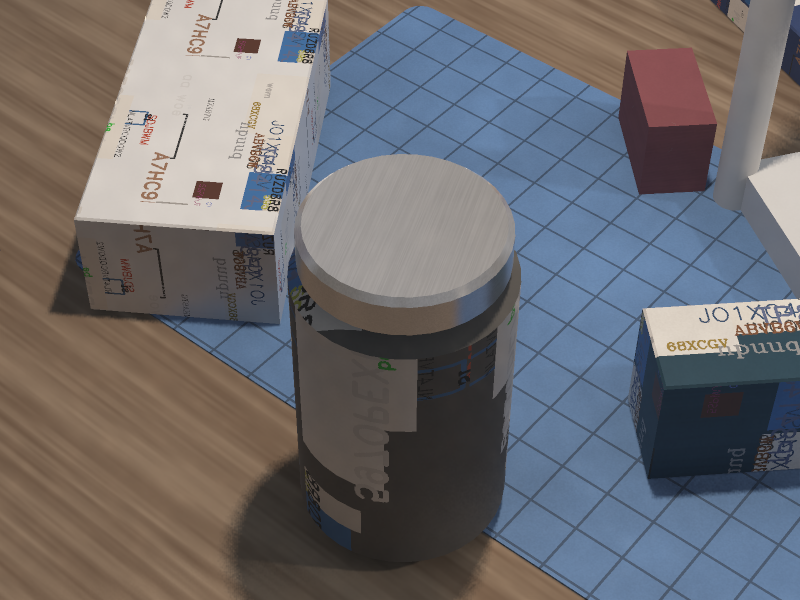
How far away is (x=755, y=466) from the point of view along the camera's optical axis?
1.816 feet

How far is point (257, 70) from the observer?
63.1 cm

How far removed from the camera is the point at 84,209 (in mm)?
577

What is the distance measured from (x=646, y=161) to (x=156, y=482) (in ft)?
0.757

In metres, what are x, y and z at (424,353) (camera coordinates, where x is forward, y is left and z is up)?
(0.453, -0.007, -0.015)

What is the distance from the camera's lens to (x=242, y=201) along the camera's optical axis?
22.83 inches

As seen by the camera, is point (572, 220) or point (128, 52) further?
point (128, 52)

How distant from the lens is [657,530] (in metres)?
0.539

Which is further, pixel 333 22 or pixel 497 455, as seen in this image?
pixel 333 22

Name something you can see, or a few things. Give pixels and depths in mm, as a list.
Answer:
- block (666, 121): 630 mm
- jar (403, 354): 453 mm

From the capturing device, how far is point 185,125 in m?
0.608

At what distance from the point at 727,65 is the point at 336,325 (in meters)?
0.321

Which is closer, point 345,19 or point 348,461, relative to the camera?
point 348,461

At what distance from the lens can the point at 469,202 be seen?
0.468 m

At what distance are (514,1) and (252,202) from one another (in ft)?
0.722

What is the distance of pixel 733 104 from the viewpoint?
24.20 inches

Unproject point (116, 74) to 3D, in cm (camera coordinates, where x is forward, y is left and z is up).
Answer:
(70.6, 12.3, 9.8)

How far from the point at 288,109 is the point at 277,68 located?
25 millimetres
